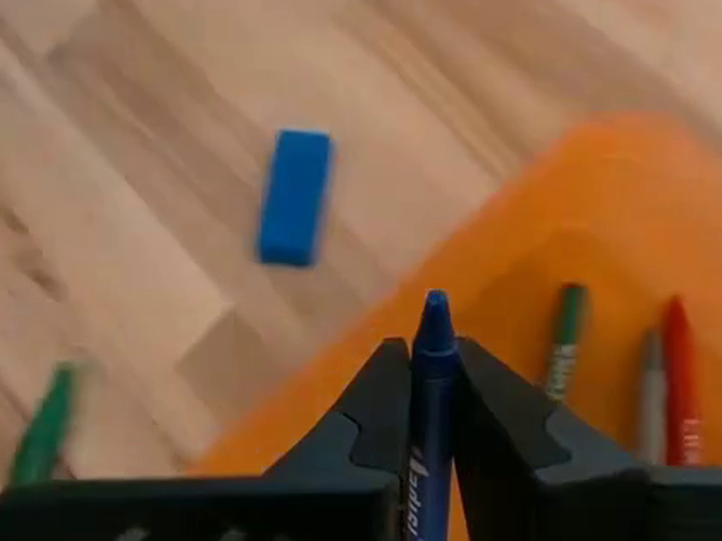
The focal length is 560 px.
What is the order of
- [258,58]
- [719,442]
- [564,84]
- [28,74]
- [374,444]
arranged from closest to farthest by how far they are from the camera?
[374,444], [719,442], [564,84], [258,58], [28,74]

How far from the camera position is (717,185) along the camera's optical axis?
176 mm

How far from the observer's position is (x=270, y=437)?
0.649 ft

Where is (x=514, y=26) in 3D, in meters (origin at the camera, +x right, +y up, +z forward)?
(0.057, 0.090, 0.201)

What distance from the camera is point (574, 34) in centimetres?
19.5

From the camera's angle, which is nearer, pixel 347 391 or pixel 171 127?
pixel 347 391

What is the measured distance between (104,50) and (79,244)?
0.086 m

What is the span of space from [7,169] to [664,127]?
0.866 ft

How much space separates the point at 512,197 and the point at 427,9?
0.268 ft

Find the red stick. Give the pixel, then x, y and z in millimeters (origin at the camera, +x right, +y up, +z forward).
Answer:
(678, 371), at (98, -31, 165)

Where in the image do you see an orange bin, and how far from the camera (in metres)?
(712,217), 0.175 metres

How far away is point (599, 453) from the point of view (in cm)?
6.3

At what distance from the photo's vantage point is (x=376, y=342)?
0.638 feet

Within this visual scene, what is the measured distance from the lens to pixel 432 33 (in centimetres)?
20.8

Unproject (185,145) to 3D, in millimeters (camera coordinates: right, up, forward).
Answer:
(-71, 50, 225)

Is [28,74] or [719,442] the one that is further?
[28,74]

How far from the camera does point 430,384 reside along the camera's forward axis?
8.8cm

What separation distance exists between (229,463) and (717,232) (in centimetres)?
18.4

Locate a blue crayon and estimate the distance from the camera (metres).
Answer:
(425, 422), 0.089 metres

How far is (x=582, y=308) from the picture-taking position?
177 mm
